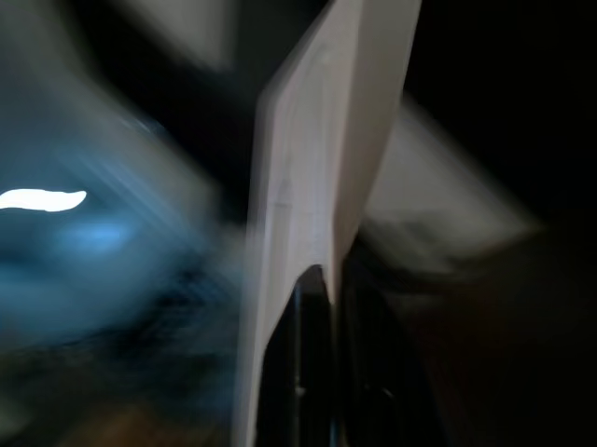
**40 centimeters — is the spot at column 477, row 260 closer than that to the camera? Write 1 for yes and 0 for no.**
0

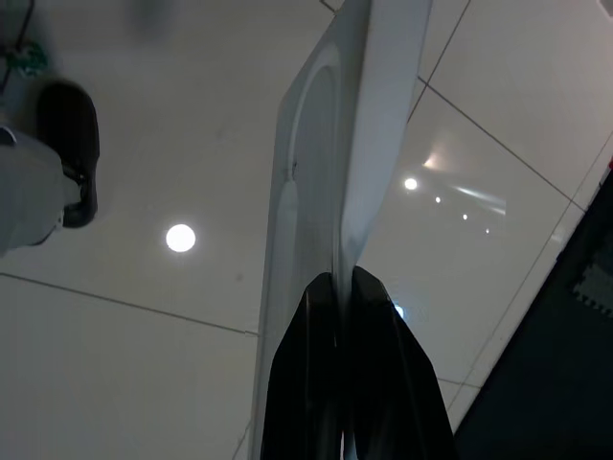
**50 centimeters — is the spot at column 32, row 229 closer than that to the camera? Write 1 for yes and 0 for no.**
1

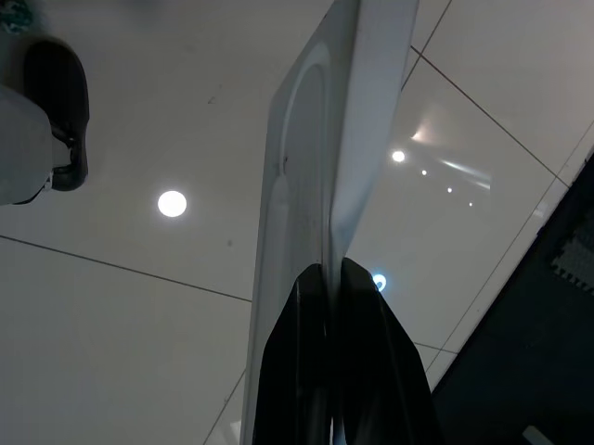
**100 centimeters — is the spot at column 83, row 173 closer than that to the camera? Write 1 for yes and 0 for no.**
1

